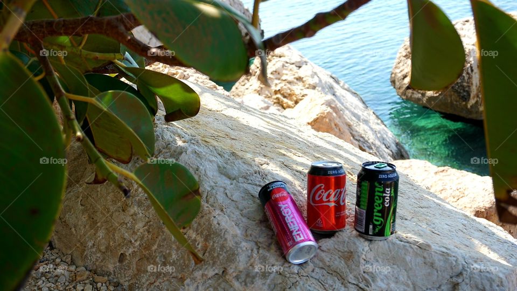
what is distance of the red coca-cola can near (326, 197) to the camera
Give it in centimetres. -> 106
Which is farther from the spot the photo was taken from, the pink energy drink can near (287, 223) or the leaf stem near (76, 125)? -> pink energy drink can
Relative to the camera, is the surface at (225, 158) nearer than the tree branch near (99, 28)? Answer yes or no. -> No
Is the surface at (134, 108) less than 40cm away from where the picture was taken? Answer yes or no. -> No
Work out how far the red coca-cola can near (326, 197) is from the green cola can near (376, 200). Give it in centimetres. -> 8
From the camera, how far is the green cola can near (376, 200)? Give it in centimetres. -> 104
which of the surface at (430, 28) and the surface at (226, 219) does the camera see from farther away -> surface at (226, 219)
